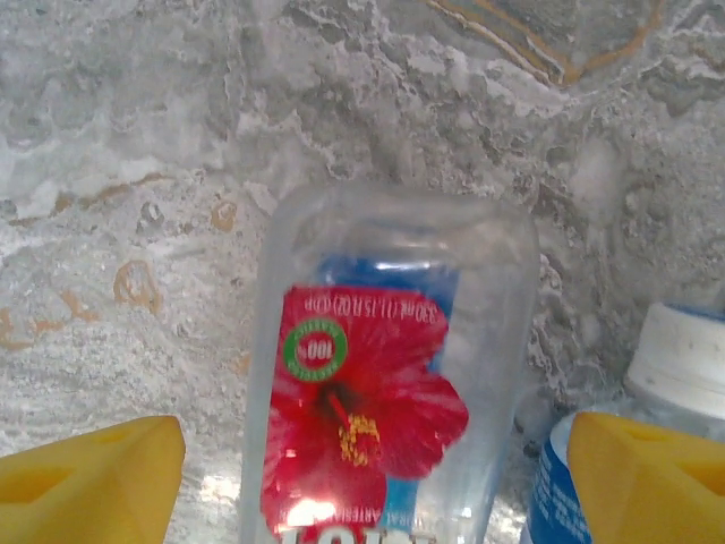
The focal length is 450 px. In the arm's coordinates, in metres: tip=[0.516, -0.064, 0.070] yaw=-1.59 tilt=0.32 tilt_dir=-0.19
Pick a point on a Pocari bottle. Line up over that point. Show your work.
Pocari bottle: pixel (675, 374)
Where the gripper would land: (374, 440)
Gap right in the picture ≈ 0.070 m
Gap up in the picture ≈ 0.010 m
Picture right, in the arm's axes = (cos(yaw), sin(yaw)) = (cos(-1.59), sin(-1.59)) = (-0.019, -1.000)
Picture up, in the arm's axes = (-sin(yaw), cos(yaw)) = (1.000, -0.019)
Move = gap right × picture right + gap up × picture up = 0.070 × (-0.019, -1.000) + 0.010 × (1.000, -0.019) = (0.009, -0.070) m
Target = tip + move = (0.516, -0.064) + (0.009, -0.070) = (0.525, -0.134) m
Length of the move = √(0.009² + (-0.070)²) = 0.071 m
Lined up before moving (within 0.02 m)? 0.071 ≥ 0.02, so no
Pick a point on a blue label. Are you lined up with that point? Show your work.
Blue label: pixel (557, 521)
Where the gripper would land: (374, 440)
Gap right in the picture ≈ 0.048 m
Gap up in the picture ≈ -0.031 m
Picture right, in the arm's axes = (cos(yaw), sin(yaw)) = (cos(-1.59), sin(-1.59)) = (-0.019, -1.000)
Picture up, in the arm's axes = (-sin(yaw), cos(yaw)) = (1.000, -0.019)
Move = gap right × picture right + gap up × picture up = 0.048 × (-0.019, -1.000) + (-0.031) × (1.000, -0.019) = (-0.032, -0.047) m
Target = tip + move = (0.516, -0.064) + (-0.032, -0.047) = (0.484, -0.111) m
Length of the move = √((-0.032)² + (-0.047)²) = 0.057 m
Lined up (within 0.02 m)? 0.057 ≥ 0.02, so no
